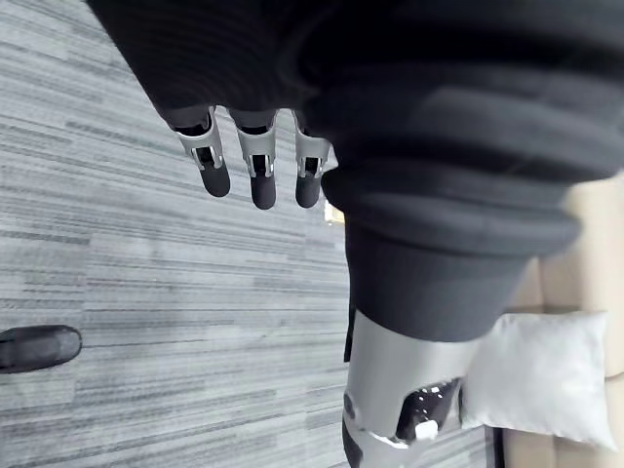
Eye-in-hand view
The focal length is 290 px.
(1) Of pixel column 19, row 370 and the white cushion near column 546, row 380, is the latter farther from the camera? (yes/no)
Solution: yes
